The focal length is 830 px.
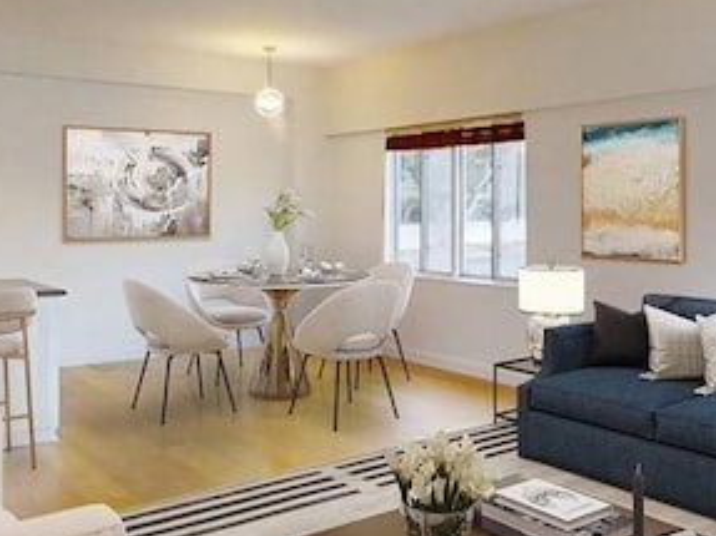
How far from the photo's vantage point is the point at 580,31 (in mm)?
5488

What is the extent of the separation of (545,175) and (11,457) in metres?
3.87

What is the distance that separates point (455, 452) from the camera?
7.64 feet

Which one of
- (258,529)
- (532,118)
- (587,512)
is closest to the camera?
(587,512)

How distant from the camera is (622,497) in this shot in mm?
3814

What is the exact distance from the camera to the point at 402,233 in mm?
7304

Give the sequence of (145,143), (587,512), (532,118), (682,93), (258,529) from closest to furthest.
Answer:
(587,512)
(258,529)
(682,93)
(532,118)
(145,143)

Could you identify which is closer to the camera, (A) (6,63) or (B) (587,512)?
(B) (587,512)

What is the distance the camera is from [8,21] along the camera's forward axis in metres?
5.77

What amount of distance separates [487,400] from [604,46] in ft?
8.20

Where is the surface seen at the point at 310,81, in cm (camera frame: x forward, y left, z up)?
(770, 45, 177)

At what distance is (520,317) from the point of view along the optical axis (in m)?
6.14

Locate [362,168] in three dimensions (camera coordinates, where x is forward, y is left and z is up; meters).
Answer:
(7.52, -0.04, 0.92)

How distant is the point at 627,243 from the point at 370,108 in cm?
282

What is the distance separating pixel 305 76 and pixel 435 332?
8.88 ft

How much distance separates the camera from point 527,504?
2.67 meters

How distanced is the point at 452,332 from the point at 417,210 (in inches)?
45.1

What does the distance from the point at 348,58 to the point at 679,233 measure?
3.46m

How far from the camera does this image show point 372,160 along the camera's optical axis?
7412 millimetres

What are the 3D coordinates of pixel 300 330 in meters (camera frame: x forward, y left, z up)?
(5.06, 0.35, -0.37)

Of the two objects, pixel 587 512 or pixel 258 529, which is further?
pixel 258 529

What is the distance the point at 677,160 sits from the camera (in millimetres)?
5033

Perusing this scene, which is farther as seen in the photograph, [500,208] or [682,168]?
[500,208]
